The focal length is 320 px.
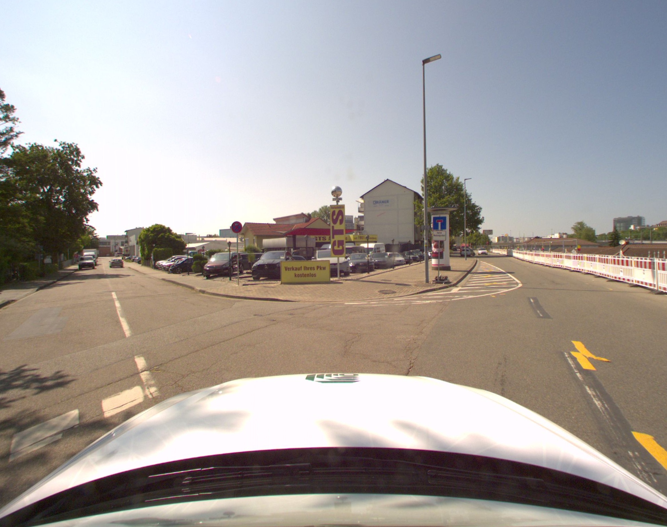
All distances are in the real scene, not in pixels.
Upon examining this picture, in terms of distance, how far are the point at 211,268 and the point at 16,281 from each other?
15.3 meters

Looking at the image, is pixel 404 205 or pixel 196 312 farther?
pixel 404 205

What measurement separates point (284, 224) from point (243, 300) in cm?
4860

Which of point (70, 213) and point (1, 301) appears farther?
point (70, 213)

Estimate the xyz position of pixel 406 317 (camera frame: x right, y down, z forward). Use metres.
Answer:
(1.71, 1.25, 7.72)

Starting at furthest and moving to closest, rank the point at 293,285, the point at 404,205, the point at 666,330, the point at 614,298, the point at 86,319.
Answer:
1. the point at 404,205
2. the point at 293,285
3. the point at 614,298
4. the point at 86,319
5. the point at 666,330

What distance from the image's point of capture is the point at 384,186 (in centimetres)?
6398

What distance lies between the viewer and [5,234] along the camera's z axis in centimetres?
2333

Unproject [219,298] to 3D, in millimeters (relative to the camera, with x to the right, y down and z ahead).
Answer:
(-4388, 1317, 12464)

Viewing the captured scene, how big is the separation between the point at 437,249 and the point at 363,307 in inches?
578

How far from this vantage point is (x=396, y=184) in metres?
63.0

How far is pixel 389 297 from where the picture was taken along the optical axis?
11.9 m

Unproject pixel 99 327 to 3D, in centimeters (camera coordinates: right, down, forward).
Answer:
(-533, 143, 733)

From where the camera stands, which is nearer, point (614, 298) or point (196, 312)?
point (196, 312)

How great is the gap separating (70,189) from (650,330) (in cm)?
4246

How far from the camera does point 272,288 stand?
14.5 metres

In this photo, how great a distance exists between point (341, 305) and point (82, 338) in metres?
6.39

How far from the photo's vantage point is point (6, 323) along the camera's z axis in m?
8.17

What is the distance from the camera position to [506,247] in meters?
67.5

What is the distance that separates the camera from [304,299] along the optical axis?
11.9 meters

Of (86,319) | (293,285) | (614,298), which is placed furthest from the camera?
(293,285)

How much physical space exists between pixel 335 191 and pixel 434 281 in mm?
6307

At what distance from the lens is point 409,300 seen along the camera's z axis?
10566 millimetres
